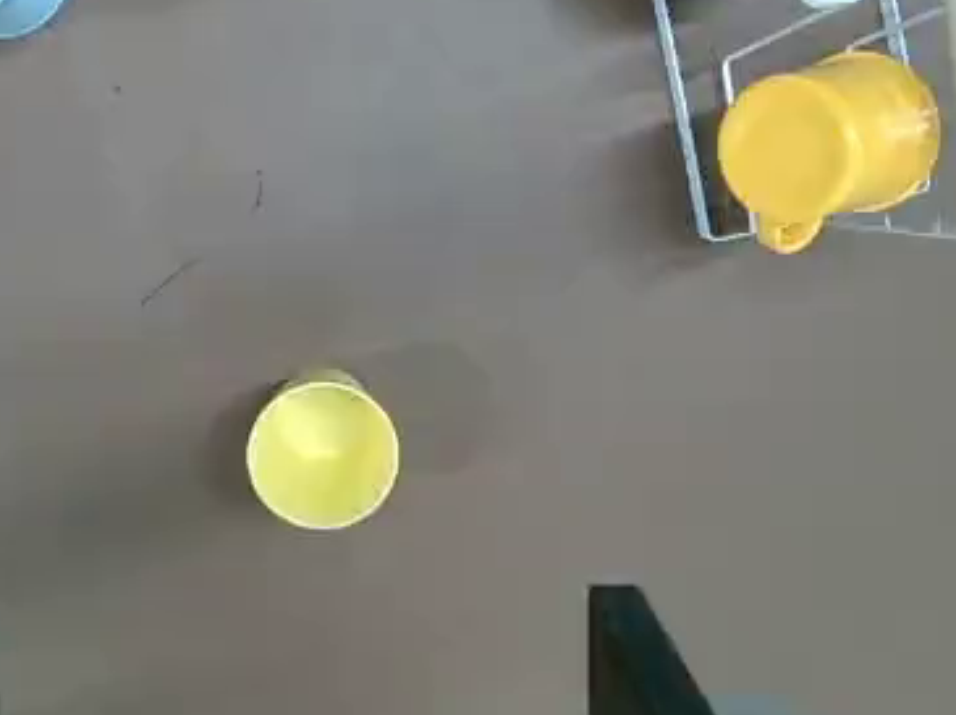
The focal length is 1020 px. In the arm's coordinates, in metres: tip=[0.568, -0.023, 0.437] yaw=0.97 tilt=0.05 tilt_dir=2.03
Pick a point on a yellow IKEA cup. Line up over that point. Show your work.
Yellow IKEA cup: pixel (323, 451)
Spot straight below the gripper: (323, 280)
Offset right in the image ≈ 0.000 m
Offset up in the image ≈ -0.098 m
Image right, in the arm's axes = (cos(yaw), sin(yaw)) = (cos(0.97), sin(0.97)) = (0.565, 0.825)
Image up, in the arm's axes = (-sin(yaw), cos(yaw)) = (-0.825, 0.565)
Move = offset right · image right + offset up · image up = 0.000 · (0.565, 0.825) + (-0.098) · (-0.825, 0.565) = (0.081, -0.055) m
Goal = tip + move = (0.568, -0.023) + (0.081, -0.055) = (0.649, -0.078) m
Distance to move = √(0.081² + (-0.055)²) = 0.098 m
Lined up before moving (within 0.02 m)? 0.098 ≥ 0.02, so no
